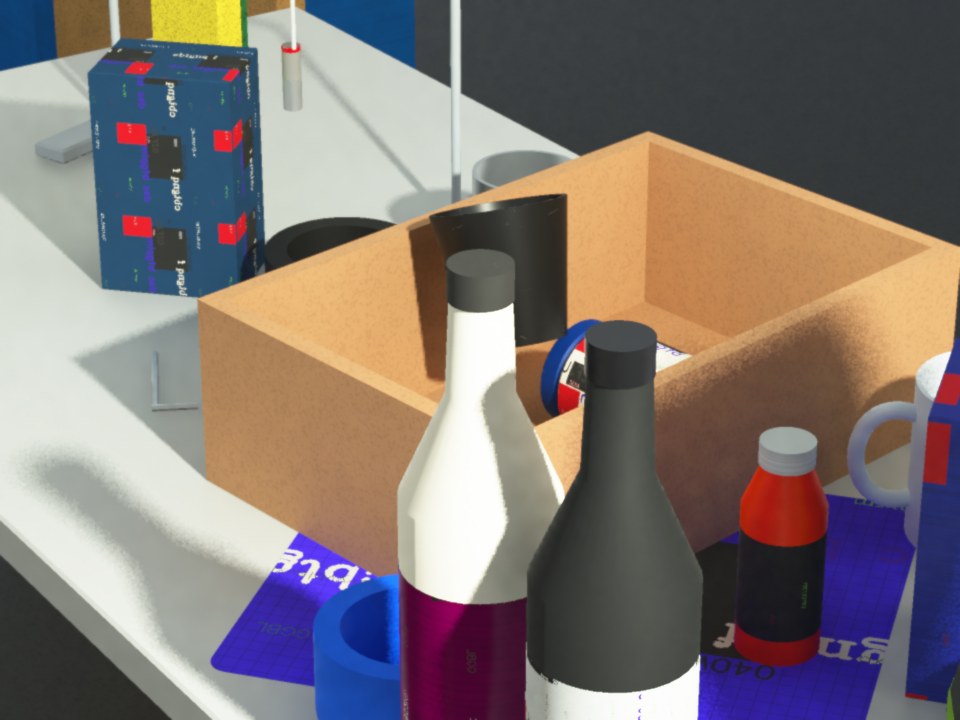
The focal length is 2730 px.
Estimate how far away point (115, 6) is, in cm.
209.6
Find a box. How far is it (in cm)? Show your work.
Location: (177, 166)
Edges: (171, 42), (181, 295)
Size in pixels = sqrt((181 - 171)^2 + (295 - 42)^2) = 253 px
Physical size ≈ 17.2 cm
Distance from the camera = focal length * physical size / size in pixels = 2730 * 17.2 / 253 = 185.6 cm
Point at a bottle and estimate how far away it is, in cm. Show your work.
Location: (781, 552)
Edges: (775, 665), (788, 427)
Size in pixels = sqrt((788 - 775)^2 + (665 - 427)^2) = 238 px
Physical size ≈ 13.0 cm
Distance from the camera = focal length * physical size / size in pixels = 2730 * 13.0 / 238 = 149.1 cm
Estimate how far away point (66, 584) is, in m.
1.538
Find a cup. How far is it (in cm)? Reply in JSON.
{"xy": [531, 250], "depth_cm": 161.2}
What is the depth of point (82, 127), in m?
2.116
